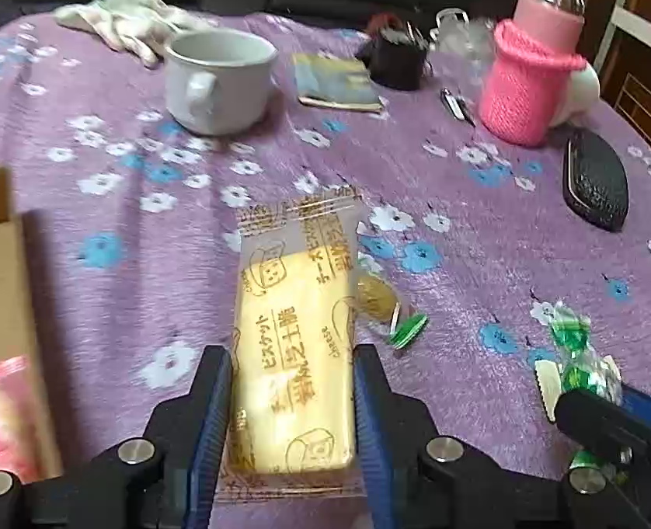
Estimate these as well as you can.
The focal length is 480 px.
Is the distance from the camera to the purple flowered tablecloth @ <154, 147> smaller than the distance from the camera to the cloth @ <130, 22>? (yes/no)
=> Yes
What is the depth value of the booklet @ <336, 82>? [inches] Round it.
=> Approx. 18 in
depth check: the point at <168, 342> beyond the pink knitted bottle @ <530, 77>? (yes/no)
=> No
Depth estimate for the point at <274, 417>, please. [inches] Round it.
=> Approx. 4 in
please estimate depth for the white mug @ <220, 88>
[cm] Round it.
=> Approx. 31 cm
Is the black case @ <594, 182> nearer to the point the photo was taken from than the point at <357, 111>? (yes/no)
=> Yes
